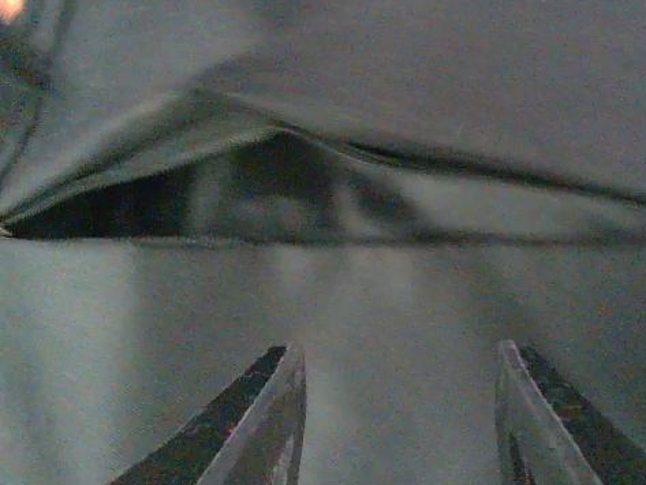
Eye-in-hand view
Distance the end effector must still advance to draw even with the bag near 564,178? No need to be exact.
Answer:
71 millimeters
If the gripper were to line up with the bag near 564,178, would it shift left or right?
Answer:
Right
